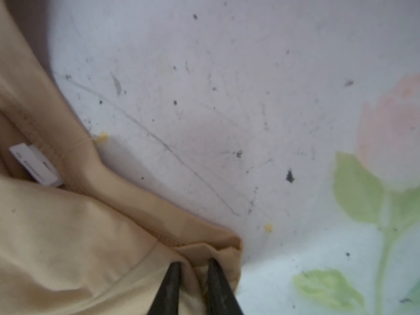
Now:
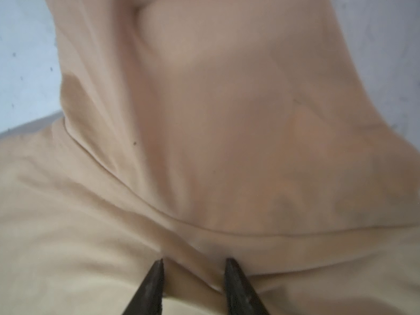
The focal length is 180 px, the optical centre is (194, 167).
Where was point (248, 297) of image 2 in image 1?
on the gripper
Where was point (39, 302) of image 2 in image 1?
out of view
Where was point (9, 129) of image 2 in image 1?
out of view
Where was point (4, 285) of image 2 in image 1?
out of view
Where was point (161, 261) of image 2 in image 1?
on the gripper
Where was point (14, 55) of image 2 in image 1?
out of view
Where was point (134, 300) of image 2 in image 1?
on the gripper
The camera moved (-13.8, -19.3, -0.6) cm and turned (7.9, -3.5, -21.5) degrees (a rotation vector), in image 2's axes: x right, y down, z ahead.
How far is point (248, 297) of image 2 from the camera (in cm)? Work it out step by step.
Same point in image 1: it moves with the camera, so can't triangulate
Estimated depth ≈ 6.5 cm
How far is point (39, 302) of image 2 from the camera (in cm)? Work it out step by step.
Same point in image 1: out of view, so can't triangulate
Estimated depth ≈ 12.1 cm
